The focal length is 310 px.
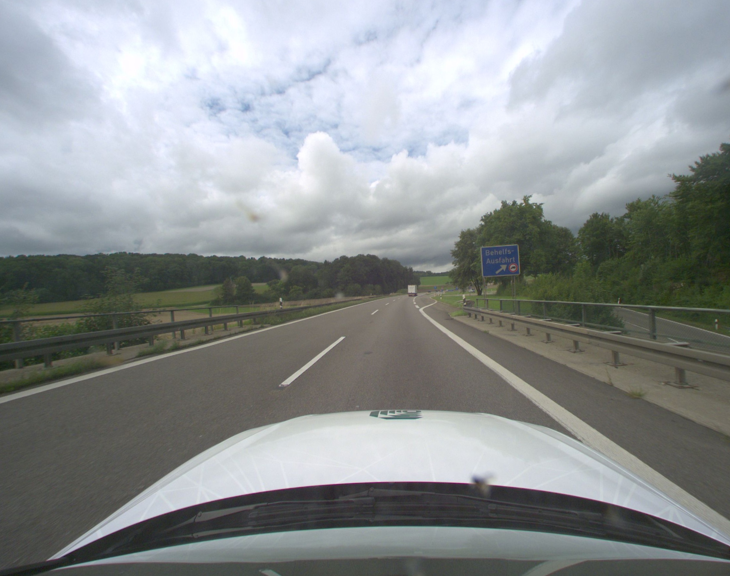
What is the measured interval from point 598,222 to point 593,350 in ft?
242

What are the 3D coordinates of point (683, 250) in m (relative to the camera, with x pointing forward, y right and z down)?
(39.05, 43.28, -4.98)

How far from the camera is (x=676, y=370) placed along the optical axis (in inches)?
186

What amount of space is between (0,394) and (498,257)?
69.4 ft

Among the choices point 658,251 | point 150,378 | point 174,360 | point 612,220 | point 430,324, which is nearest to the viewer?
point 150,378

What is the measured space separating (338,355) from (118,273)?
10694 millimetres

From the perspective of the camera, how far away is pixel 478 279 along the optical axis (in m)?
68.0

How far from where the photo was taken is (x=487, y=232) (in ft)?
145

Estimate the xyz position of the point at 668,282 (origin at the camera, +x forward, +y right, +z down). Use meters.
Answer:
(36.54, 38.39, -0.72)

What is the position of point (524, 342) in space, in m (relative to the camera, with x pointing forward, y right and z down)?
(8.45, 4.51, 1.50)

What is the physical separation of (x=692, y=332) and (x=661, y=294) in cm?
1278

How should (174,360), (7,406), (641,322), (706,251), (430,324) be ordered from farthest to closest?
(706,251), (641,322), (430,324), (174,360), (7,406)

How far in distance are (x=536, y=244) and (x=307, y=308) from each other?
3223 centimetres

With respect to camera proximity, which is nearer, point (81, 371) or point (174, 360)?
point (81, 371)

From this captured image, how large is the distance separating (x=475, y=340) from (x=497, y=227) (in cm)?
3847

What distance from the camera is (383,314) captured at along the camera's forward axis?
22196 millimetres

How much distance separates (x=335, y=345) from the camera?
361 inches

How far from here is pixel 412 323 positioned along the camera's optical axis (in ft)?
50.9

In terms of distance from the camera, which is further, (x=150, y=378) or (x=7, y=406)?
(x=150, y=378)

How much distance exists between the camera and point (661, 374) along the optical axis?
466cm

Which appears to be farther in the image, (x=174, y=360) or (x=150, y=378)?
(x=174, y=360)

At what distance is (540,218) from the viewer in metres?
40.5

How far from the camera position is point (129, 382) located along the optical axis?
19.3ft
